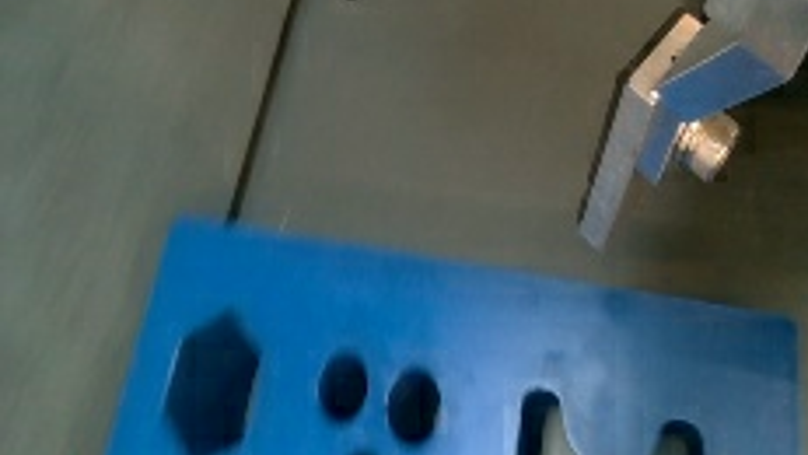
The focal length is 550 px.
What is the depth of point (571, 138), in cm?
24.0
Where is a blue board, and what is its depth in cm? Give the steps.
Location: (313, 435)
Endpoints: (117, 425), (795, 425)
Span in the image = 795 - 117 = 678 px
True span: about 23.1 cm
Depth = focal length * true span / span in the image = 550 * 23.1 / 678 = 18.7 cm
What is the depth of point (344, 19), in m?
0.301
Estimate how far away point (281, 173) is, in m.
0.284
